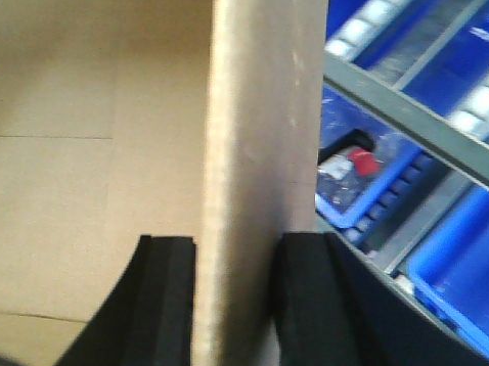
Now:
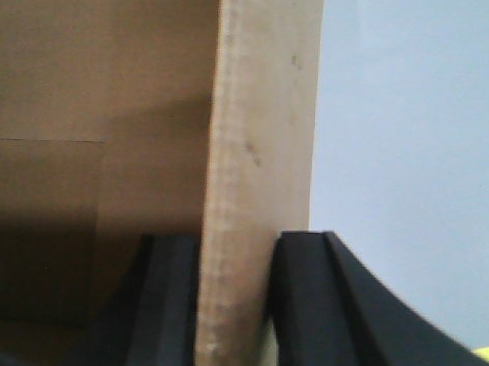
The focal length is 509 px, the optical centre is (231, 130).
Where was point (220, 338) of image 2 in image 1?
[216, 338]
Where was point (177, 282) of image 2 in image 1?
[173, 282]
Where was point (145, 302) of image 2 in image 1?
[141, 301]
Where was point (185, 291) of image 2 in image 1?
[181, 291]
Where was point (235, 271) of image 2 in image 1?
[231, 271]
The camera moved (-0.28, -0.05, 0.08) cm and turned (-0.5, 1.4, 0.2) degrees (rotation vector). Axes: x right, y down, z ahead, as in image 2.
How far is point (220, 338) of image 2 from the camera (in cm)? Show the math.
In image 1: (216, 338)
Lens distortion: small
Corrected for the turn = (216, 338) rotated by (0.5, -1.4, -0.2) degrees = (204, 333)
Parallax in x = 204 - 220 = -16 px
Pixels from centre = 204 - 231 = -27 px
Depth = (focal length * move right - pixels from centre * move ahead) / parallax = (509 * (-0.28) - (-27) * 0.08) / (-16) = (-142.52 - (-2.16)) / (-16) = -140.36 / (-16) = 8.8 cm
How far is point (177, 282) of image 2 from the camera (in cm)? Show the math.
In image 1: (173, 282)
Lens distortion: small
Corrected for the turn = (173, 282) rotated by (0.5, -1.4, -0.2) degrees = (161, 278)
Parallax in x = 161 - 177 = -16 px
Pixels from centre = 161 - 231 = -70 px
Depth = (focal length * move right - pixels from centre * move ahead) / parallax = (509 * (-0.28) - (-70) * 0.08) / (-16) = (-142.52 - (-5.6)) / (-16) = -136.92 / (-16) = 8.6 cm
